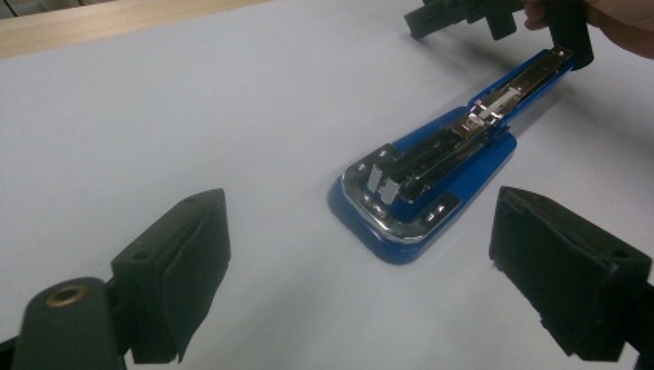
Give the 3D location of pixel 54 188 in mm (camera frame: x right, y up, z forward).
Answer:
(-136, -2, 165)

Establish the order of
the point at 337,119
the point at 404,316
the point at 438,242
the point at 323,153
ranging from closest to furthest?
the point at 404,316 → the point at 438,242 → the point at 323,153 → the point at 337,119

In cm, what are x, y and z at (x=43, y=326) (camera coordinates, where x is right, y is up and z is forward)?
(-4.5, -2.2, 5.3)

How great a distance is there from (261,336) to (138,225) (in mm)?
80

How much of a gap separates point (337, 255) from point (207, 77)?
15.8cm

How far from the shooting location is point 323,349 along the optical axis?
0.448 feet

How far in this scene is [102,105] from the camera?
0.20 meters

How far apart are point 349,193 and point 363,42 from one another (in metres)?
0.18

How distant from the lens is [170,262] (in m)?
0.07

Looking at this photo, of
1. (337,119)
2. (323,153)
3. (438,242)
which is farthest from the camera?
(337,119)

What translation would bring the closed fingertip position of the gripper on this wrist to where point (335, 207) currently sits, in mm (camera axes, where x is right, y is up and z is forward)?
(-5, -4, 63)

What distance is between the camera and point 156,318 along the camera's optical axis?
2.54 inches

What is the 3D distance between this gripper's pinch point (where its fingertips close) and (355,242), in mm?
60

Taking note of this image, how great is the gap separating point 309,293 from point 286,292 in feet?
0.03

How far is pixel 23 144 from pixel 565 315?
0.25 m

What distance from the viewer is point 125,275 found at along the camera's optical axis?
63 mm

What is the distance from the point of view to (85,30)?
284 millimetres

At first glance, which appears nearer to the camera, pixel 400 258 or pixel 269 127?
pixel 400 258

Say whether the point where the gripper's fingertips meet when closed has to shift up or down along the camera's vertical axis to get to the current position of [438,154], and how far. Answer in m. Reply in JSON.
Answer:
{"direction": "up", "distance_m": 0.023}

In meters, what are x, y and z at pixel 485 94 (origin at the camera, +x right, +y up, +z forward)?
(0.101, 0.058, 0.213)

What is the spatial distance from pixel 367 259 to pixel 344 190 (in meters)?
0.04

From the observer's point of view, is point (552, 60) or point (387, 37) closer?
point (552, 60)

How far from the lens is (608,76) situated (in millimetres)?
319

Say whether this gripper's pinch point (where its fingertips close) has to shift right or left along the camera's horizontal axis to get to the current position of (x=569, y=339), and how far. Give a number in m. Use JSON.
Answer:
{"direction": "right", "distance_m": 0.041}

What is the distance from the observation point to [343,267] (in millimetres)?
160

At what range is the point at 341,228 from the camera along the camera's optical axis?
0.568ft

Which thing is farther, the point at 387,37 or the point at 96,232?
the point at 387,37
